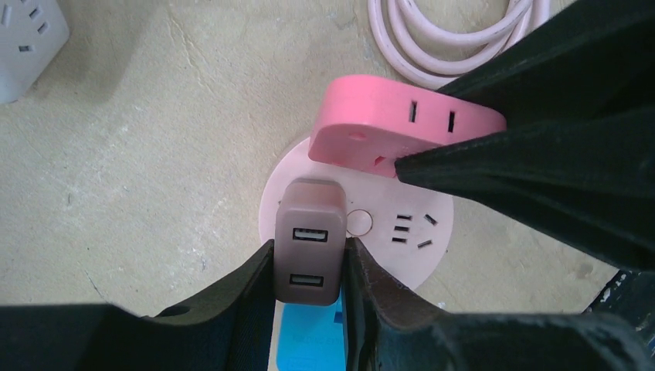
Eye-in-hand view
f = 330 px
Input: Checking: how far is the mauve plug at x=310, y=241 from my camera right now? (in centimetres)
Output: It's about 11.9 centimetres away.
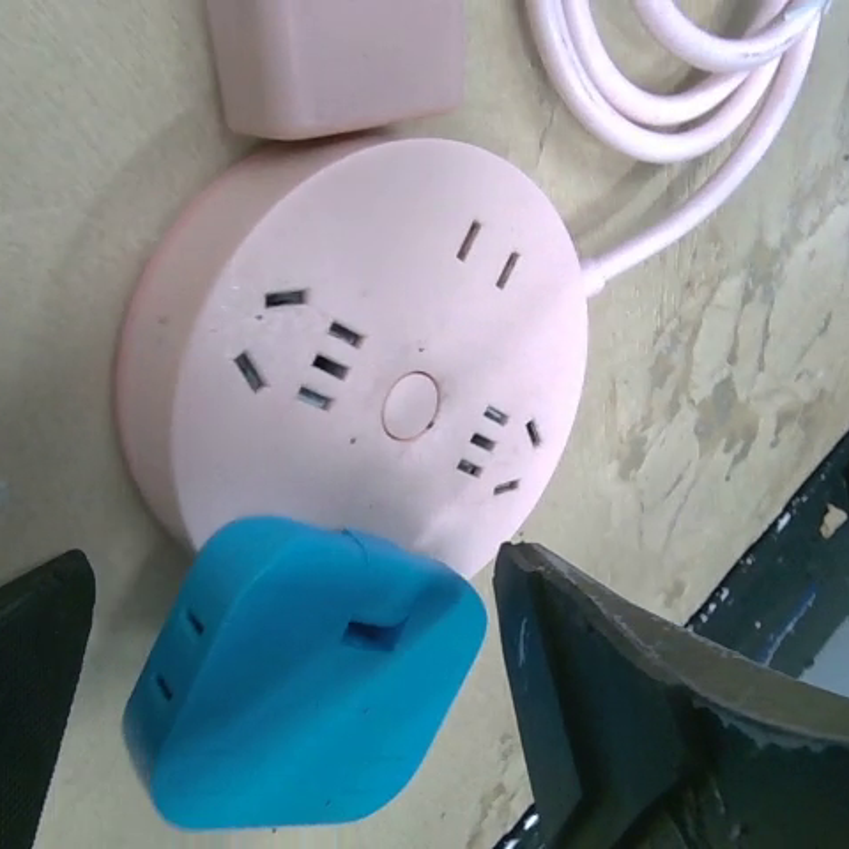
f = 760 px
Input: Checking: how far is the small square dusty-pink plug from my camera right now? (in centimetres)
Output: It's about 12.3 centimetres away.
